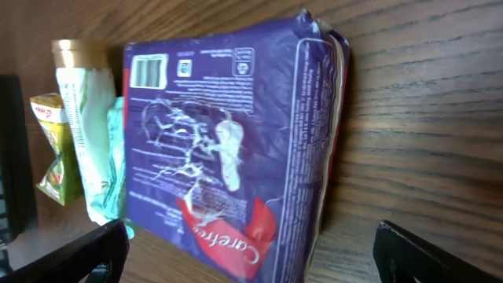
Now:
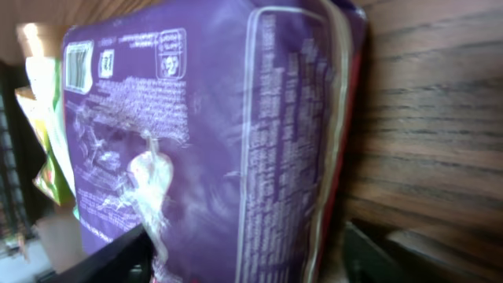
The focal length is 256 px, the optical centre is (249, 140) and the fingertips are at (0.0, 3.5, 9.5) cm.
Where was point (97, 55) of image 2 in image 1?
[175, 62]
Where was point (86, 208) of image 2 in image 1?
[140, 180]
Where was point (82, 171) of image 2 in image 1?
[141, 151]
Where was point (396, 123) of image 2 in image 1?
[370, 110]
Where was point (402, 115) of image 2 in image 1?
[372, 104]
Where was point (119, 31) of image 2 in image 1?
[196, 47]
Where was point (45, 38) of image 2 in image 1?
[78, 53]
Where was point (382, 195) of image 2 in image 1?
[361, 157]
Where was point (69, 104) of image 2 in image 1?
[139, 99]
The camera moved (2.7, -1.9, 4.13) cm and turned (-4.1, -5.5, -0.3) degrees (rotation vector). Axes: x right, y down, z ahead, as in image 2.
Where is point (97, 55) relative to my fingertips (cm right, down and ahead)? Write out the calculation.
In image 1: (175, 62)
Lens distortion: small
Without the rotation = (175, 62) rotated by (4.1, 5.5, 0.3) degrees = (200, 43)
Shift in x = 200 - 97 = 103 px
Pixels from centre = 200 - 249 = -49 px
Depth = (focal length × move right - pixels from centre × move ahead) / shift = (256 × 2.7 - (-49) × 4.13) / 103 = (691.2 - (-202.37)) / 103 = 893.57 / 103 = 8.7 cm
Right of the camera = (x - centre x) × depth / focal length = (97 - 249) × 8.7 / 256 = -5.2 cm
Down from the camera = (y - centre y) × depth / focal length = (55 - 140) × 8.7 / 256 = -2.9 cm
From the fingertips = (right, down, depth) - fingertips = (-5.2, -2.9, 8.7) - (0.0, 3.5, 9.5) = (-5.2, -6.4, -0.8) cm
Is that point where the fingertips would close? no
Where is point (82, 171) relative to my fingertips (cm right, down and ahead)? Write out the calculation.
In image 1: (141, 151)
Lens distortion: small
Without the rotation = (141, 151) rotated by (4.1, 5.5, 0.3) degrees = (169, 132)
Shift in x = 169 - 82 = 87 px
Pixels from centre = 169 - 249 = -80 px
Depth = (focal length × move right - pixels from centre × move ahead) / shift = (256 × 2.7 - (-80) × 4.13) / 87 = (691.2 - (-330.4)) / 87 = 1021.6 / 87 = 11.7 cm
Right of the camera = (x - centre x) × depth / focal length = (82 - 249) × 11.7 / 256 = -7.6 cm
Down from the camera = (y - centre y) × depth / focal length = (171 - 140) × 11.7 / 256 = 1.4 cm
From the fingertips = (right, down, depth) - fingertips = (-7.6, 1.4, 11.7) - (0.0, 3.5, 9.5) = (-7.6, -2.1, 2.2) cm
Is that point where the fingertips would close? no
